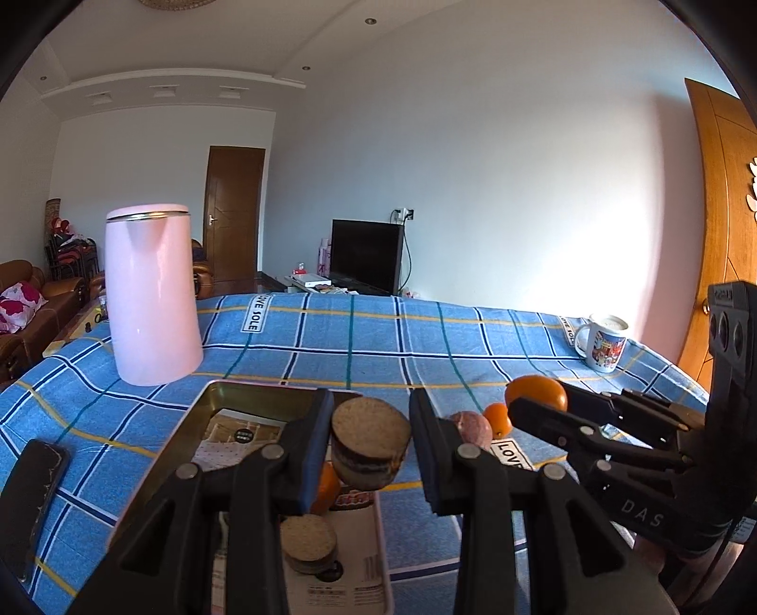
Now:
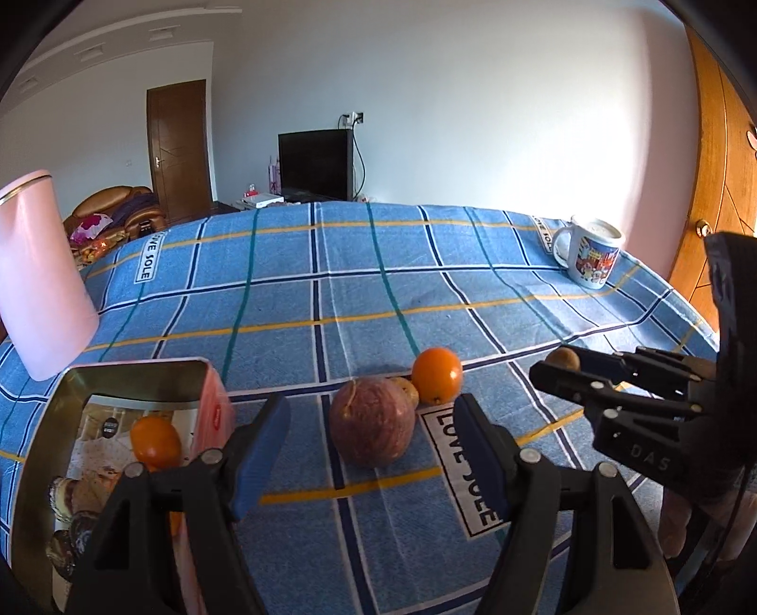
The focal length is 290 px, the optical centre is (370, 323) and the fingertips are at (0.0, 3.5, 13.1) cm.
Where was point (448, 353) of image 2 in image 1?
[505, 406]
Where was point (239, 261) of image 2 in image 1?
[340, 334]
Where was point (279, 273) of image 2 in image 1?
[374, 348]
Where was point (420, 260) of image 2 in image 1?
[476, 350]
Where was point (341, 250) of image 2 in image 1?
[420, 337]
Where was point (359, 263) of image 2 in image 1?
[433, 348]
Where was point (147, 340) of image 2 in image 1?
[266, 379]
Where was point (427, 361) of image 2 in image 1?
[493, 410]
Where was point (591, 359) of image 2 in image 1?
[579, 399]
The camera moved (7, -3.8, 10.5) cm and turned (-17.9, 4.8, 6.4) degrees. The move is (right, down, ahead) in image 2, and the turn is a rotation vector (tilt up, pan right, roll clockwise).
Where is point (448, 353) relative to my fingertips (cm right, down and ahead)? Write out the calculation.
Match in image 1: (505, 406)
Lens distortion: too large to triangulate
Depth ≈ 19.2 cm
Right of the camera = (x − centre x) × depth / focal length = (448 − 370) × 19.2 / 290 = 5.2 cm
Down from the camera = (y − centre y) × depth / focal length = (353 − 323) × 19.2 / 290 = 2.0 cm
Offset = (right, down, depth) − fingertips = (5.2, 2.0, 19.2) − (0.0, 3.5, 13.1) = (5.2, -1.5, 6.1) cm
Between the fingers? no
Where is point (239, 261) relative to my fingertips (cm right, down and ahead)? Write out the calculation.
Match in image 1: (340, 334)
Lens distortion: too large to triangulate
Depth ≈ 31.6 cm
Right of the camera ≈ -15.6 cm
Down from the camera ≈ -7.4 cm
Offset = (right, down, depth) − fingertips = (-15.6, -7.4, 31.6) − (0.0, 3.5, 13.1) = (-15.6, -10.9, 18.5) cm
Between the fingers? no
